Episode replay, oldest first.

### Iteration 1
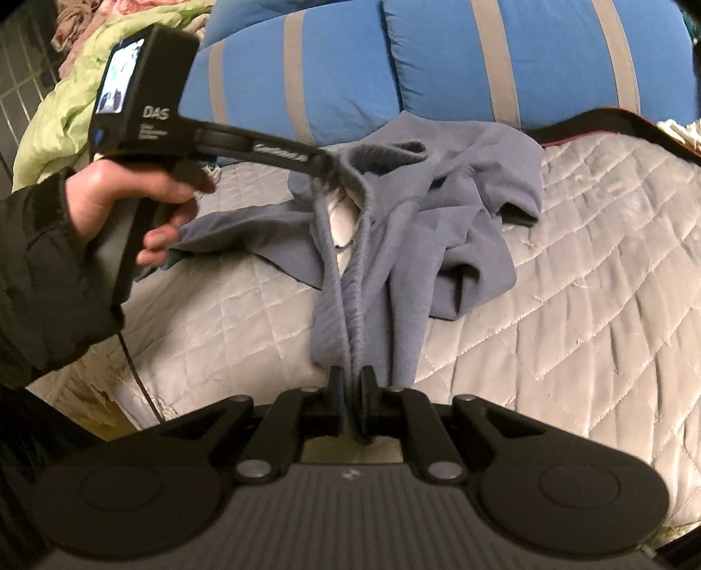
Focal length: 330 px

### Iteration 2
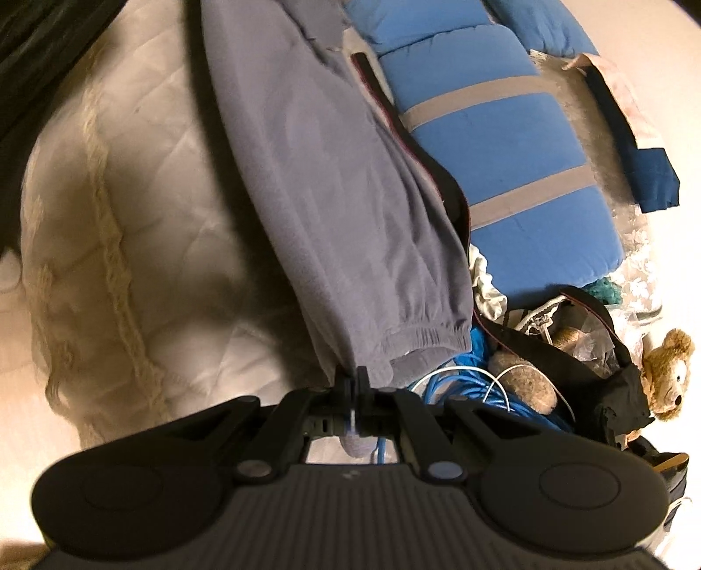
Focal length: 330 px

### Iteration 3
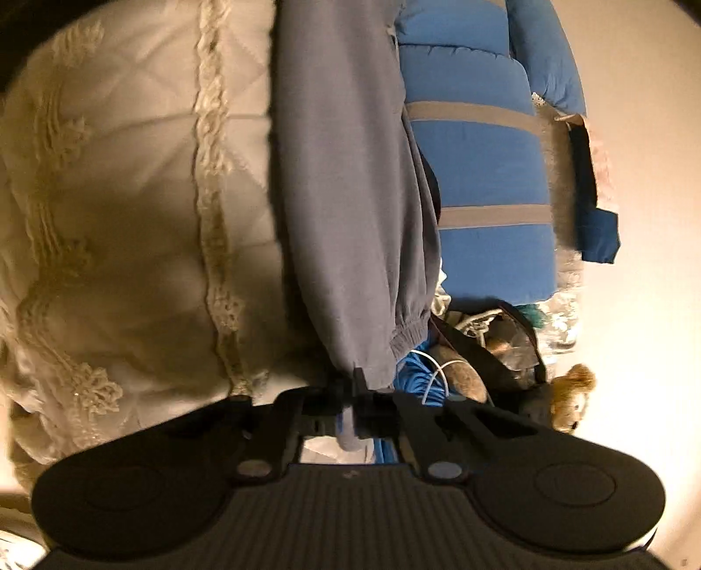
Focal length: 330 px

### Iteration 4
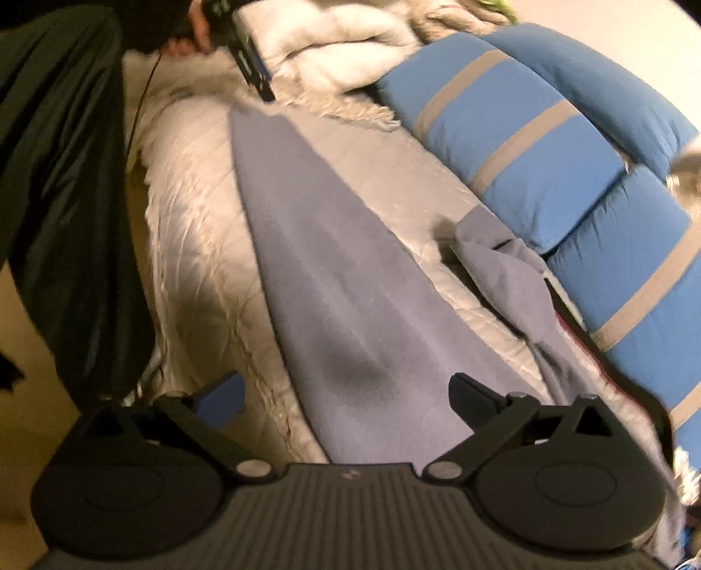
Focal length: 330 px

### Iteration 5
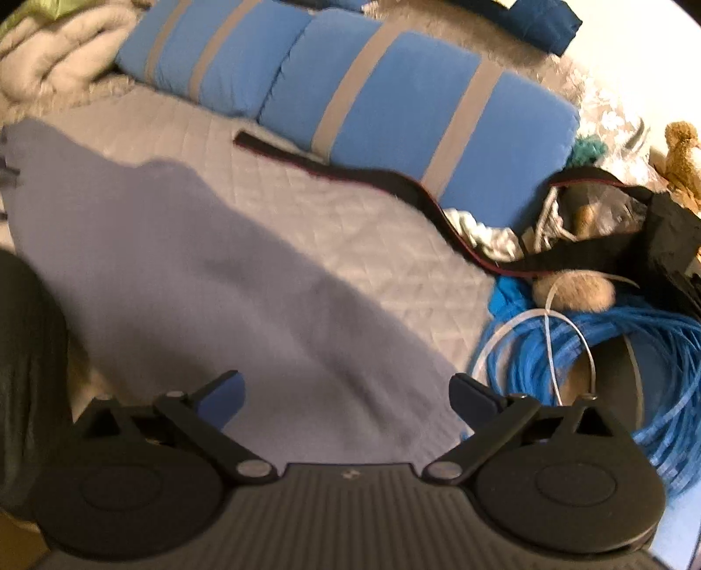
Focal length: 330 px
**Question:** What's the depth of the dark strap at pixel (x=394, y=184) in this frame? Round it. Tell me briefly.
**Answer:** Its depth is about 51 centimeters.

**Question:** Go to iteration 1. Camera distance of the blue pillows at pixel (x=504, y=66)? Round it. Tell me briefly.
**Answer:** 37 centimeters.

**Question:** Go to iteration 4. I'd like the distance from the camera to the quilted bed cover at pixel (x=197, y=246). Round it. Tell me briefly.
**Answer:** 25 centimeters, roughly.

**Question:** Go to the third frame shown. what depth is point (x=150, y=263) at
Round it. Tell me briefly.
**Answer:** 10 centimeters from the camera.

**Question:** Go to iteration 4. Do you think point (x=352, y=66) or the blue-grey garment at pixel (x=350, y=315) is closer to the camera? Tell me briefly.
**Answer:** The blue-grey garment at pixel (x=350, y=315) is closer.

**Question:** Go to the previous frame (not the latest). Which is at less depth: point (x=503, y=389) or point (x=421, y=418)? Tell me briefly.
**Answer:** Point (x=421, y=418) is closer to the camera.

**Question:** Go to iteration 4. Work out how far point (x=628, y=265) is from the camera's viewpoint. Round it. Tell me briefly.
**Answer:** 41 centimeters or so.

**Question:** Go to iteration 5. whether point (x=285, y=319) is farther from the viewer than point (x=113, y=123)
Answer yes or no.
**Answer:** no

